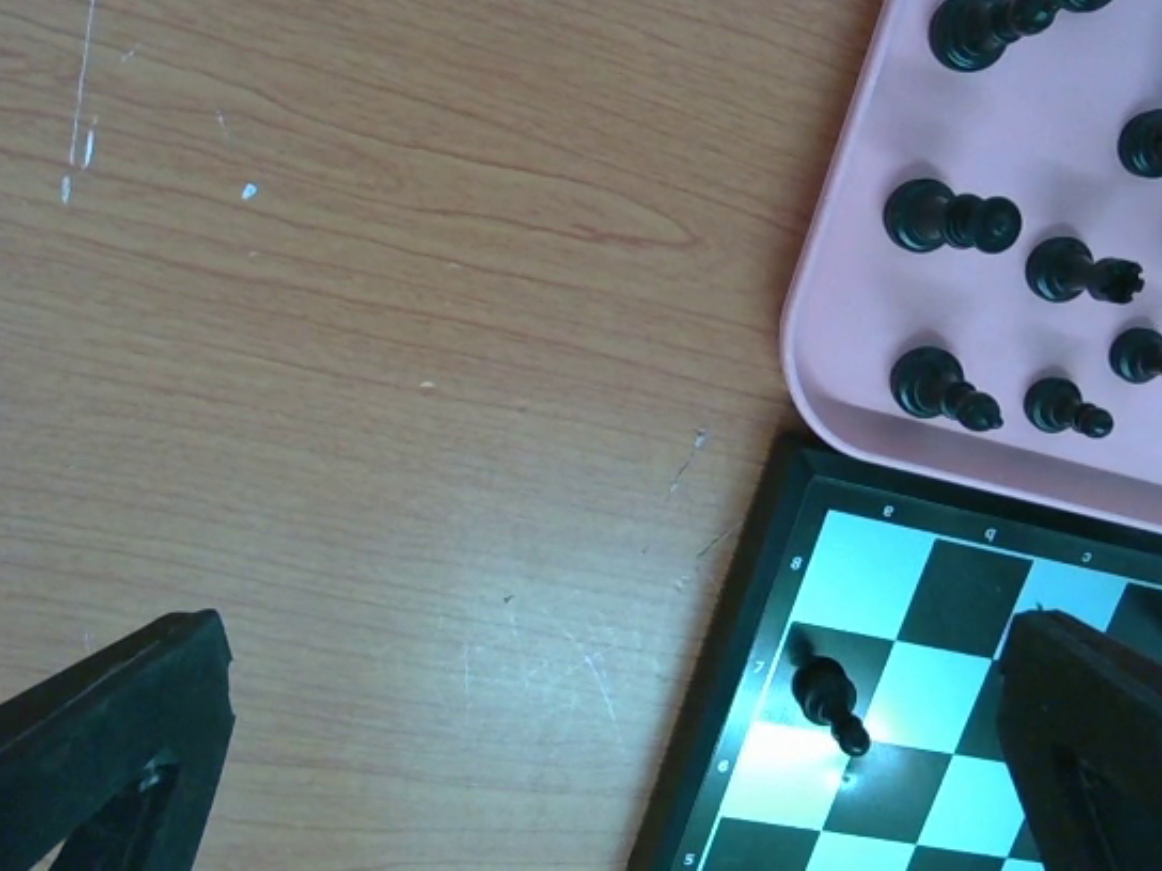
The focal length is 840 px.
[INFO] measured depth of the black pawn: 22.4 cm
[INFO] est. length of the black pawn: 2.9 cm
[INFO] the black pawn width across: 1.5 cm
